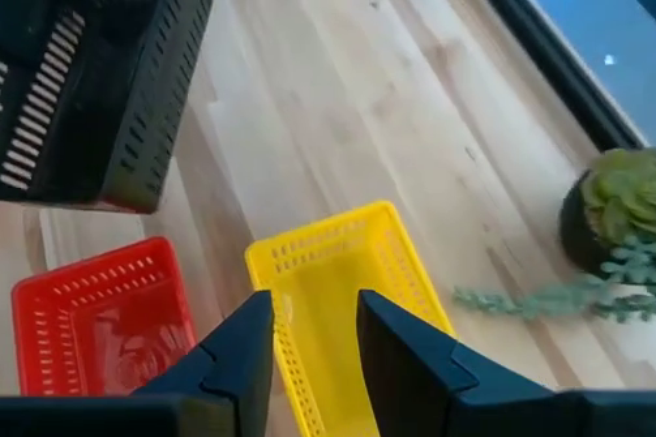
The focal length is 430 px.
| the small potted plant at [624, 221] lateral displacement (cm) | 22.4 right |
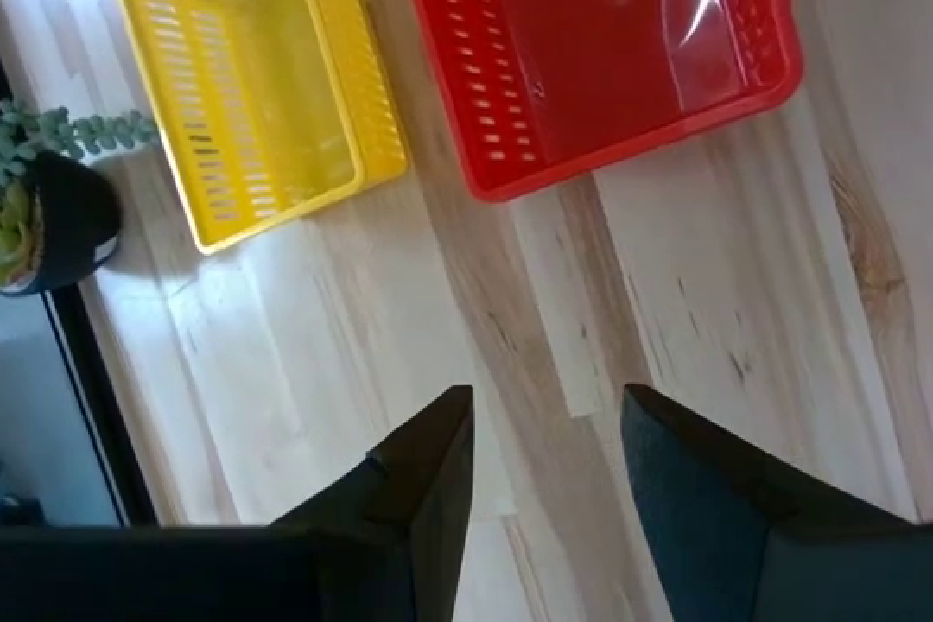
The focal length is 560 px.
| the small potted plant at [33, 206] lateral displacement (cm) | 30.0 left |
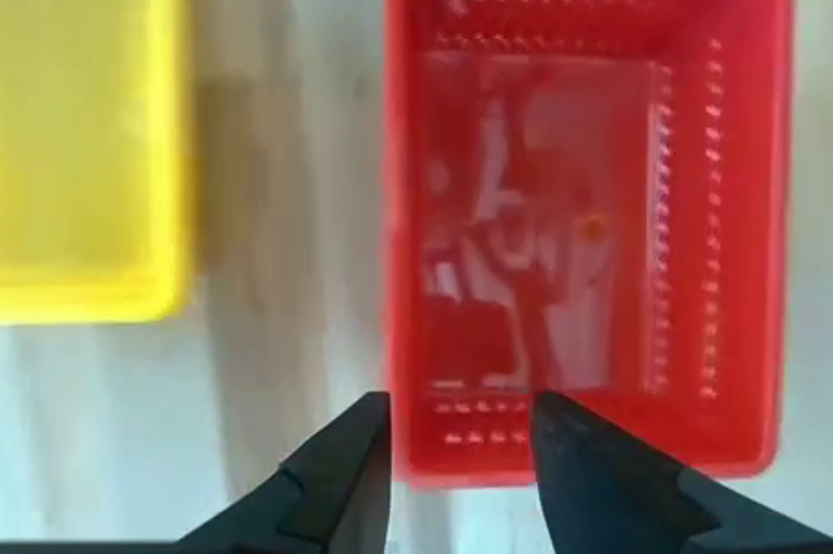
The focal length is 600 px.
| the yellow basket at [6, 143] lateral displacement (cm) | 16.2 left |
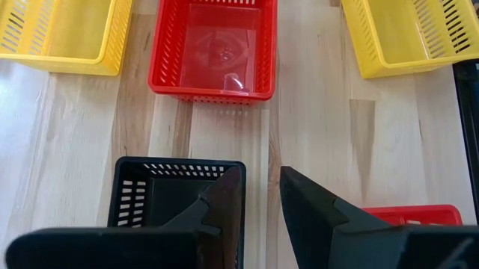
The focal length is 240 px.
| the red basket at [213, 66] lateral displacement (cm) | 4.4 left |
